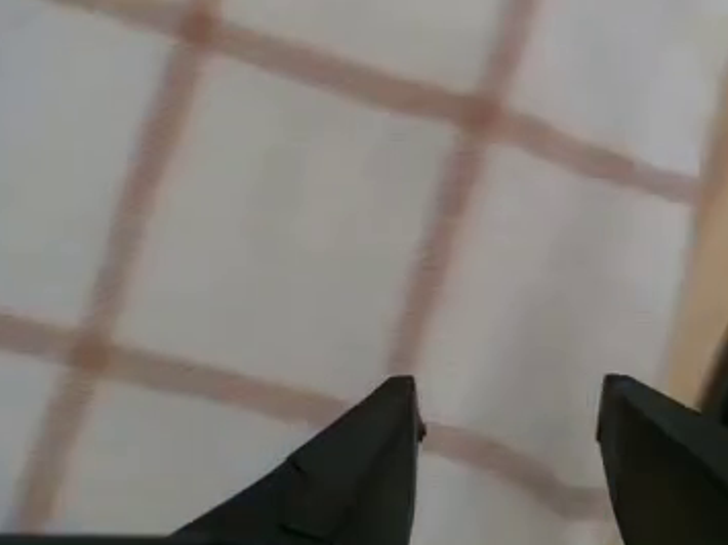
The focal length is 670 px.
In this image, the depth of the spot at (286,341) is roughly 13.6 centimetres.
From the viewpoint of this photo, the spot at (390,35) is 13.5 centimetres away.
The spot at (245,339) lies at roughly 13.5 centimetres from the camera.
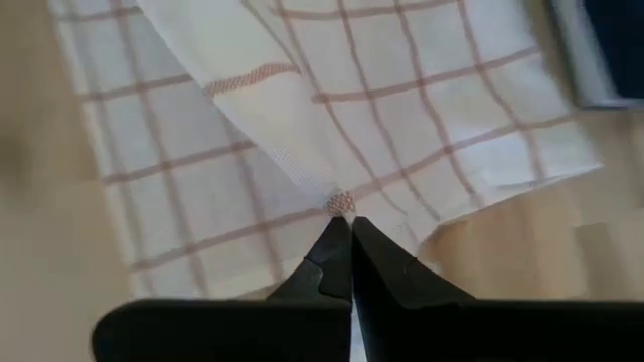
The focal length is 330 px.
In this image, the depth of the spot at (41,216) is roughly 22.8 centimetres.
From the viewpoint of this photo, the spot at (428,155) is 26.4 centimetres away.
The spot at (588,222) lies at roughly 27.2 centimetres from the camera.
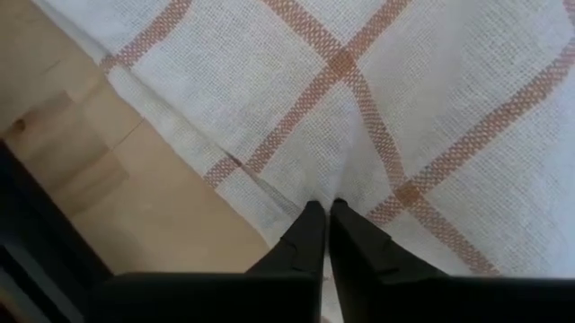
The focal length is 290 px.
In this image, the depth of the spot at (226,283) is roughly 3.5 centimetres.
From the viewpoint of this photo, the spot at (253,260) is 12.2 centimetres away.
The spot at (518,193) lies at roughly 9.9 centimetres from the camera.
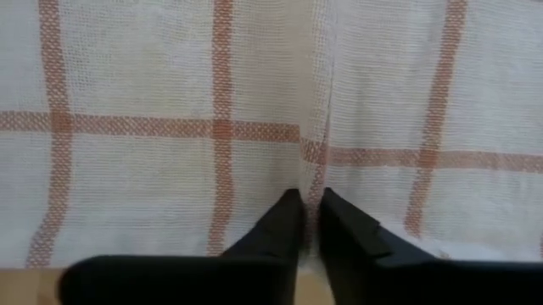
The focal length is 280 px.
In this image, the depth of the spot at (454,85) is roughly 11.2 centimetres.
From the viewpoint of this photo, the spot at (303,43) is 10.2 centimetres away.
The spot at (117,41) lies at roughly 10.0 centimetres from the camera.
